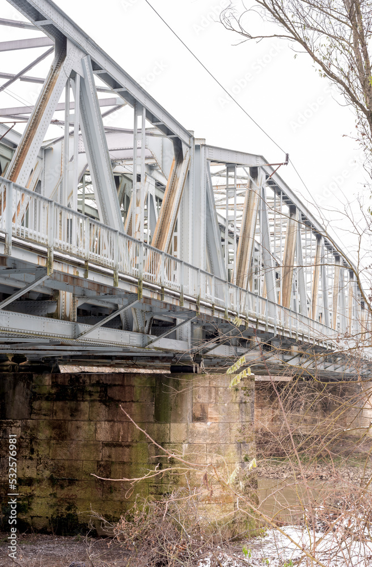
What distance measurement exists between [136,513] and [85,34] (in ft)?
36.8

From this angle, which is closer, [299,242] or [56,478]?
[56,478]

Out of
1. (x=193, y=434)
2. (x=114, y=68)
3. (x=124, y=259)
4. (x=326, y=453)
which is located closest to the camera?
(x=326, y=453)

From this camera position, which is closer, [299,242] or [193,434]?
[193,434]

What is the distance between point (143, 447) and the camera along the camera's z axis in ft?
58.7

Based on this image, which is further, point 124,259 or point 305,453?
point 124,259

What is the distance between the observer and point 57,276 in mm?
9633

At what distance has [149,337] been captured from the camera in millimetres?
14125

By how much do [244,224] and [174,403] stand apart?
6.33 metres

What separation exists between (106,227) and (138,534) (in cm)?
807

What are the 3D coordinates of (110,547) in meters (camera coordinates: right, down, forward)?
(-2.04, 7.11, 17.28)

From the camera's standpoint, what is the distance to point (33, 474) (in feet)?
62.0

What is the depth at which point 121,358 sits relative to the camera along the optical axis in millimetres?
18328

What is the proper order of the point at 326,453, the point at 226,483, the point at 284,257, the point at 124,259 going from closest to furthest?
the point at 226,483
the point at 326,453
the point at 124,259
the point at 284,257

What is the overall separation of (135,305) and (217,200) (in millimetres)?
22017

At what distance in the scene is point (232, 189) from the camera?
105ft

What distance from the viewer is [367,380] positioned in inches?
294

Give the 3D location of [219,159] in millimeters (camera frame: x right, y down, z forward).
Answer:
(1046, -3857, 19891)

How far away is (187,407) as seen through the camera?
17578 mm

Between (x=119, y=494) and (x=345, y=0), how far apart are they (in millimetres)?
14066

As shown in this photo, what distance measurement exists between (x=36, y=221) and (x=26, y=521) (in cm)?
1269

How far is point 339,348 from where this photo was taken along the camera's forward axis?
331 inches

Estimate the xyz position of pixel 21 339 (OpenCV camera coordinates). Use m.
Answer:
(-3.06, 1.05, 11.91)
